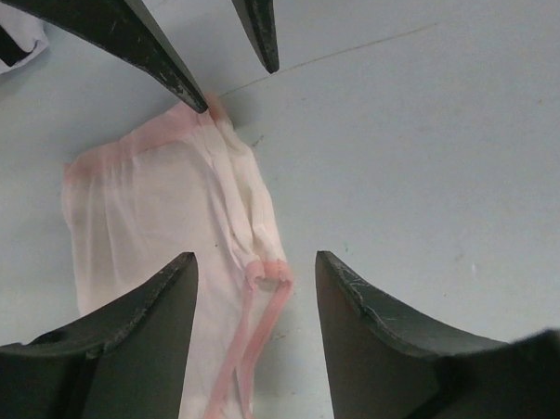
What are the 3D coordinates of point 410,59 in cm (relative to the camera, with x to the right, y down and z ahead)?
(5.4, -6.3, 17.0)

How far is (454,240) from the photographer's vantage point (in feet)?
0.539

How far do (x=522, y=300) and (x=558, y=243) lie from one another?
0.025 meters

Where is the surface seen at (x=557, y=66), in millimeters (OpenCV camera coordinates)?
(99, -51, 147)

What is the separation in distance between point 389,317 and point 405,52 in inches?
4.97

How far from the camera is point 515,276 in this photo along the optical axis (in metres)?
0.155

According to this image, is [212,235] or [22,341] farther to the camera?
[22,341]

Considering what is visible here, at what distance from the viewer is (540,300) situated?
0.499ft

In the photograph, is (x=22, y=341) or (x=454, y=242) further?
(x=22, y=341)

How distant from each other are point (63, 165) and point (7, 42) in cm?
9.7

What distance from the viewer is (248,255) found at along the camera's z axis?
20.3 centimetres

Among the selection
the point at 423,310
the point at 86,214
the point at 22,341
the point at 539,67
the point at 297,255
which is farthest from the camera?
the point at 22,341

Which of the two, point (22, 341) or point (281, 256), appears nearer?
point (281, 256)

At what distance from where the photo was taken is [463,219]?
6.40 inches

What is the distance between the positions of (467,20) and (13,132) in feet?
1.039

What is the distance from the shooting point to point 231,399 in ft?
0.708

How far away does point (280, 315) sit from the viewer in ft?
0.658

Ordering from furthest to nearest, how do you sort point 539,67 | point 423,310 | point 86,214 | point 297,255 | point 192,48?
point 86,214, point 192,48, point 297,255, point 423,310, point 539,67

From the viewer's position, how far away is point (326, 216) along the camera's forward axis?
0.619ft

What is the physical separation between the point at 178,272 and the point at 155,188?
0.126 m

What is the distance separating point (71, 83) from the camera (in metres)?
0.268

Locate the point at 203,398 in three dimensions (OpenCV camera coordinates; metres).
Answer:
(-0.044, 0.107, 0.224)

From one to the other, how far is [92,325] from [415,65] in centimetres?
15.5
